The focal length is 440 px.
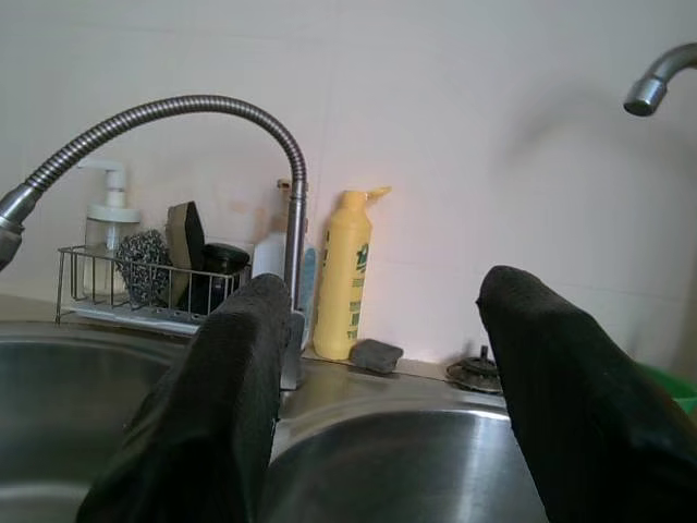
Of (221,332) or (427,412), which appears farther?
(427,412)

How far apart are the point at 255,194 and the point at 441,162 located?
0.22 metres

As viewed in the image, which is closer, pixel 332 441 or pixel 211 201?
pixel 332 441

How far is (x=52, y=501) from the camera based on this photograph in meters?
0.41

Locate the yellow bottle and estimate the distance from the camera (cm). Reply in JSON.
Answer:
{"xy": [350, 274], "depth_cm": 49.1}

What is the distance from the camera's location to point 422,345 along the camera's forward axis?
531 millimetres

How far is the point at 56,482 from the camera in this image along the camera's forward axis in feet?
1.39

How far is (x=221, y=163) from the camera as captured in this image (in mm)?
530

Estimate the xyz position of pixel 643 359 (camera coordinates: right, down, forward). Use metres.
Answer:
(0.342, 0.120, 0.506)

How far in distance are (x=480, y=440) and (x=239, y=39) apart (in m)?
0.51

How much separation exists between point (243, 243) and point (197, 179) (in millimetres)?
95

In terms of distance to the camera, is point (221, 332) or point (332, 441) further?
point (332, 441)

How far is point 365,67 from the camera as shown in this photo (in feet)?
1.69

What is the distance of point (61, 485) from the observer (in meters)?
0.42

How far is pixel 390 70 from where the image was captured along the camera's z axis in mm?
513

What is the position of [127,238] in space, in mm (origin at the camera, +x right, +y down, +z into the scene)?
(-242, -19, 482)

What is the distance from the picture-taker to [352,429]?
38.2 centimetres

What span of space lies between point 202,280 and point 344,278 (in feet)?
0.52
